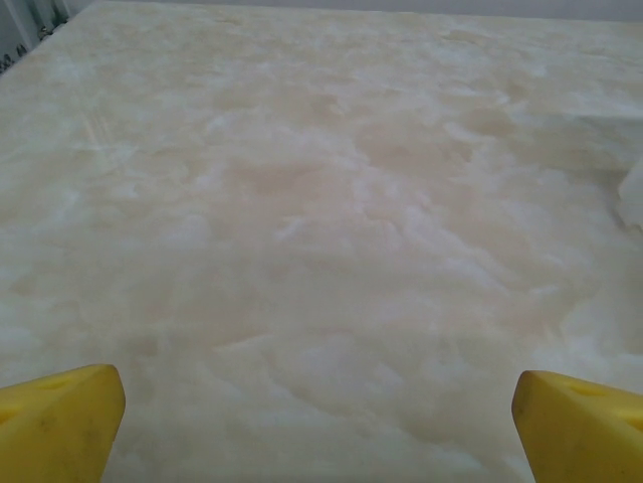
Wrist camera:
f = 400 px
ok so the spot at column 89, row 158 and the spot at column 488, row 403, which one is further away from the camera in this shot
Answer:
spot at column 89, row 158
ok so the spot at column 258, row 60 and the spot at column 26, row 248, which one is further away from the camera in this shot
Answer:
spot at column 258, row 60
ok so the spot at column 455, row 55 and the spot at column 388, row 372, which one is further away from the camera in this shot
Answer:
spot at column 455, row 55
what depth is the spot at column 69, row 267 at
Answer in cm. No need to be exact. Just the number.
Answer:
18
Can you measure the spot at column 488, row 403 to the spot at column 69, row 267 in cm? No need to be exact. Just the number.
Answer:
18
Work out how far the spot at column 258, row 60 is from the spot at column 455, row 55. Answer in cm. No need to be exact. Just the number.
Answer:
16
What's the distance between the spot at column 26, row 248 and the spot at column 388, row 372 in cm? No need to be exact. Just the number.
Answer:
17
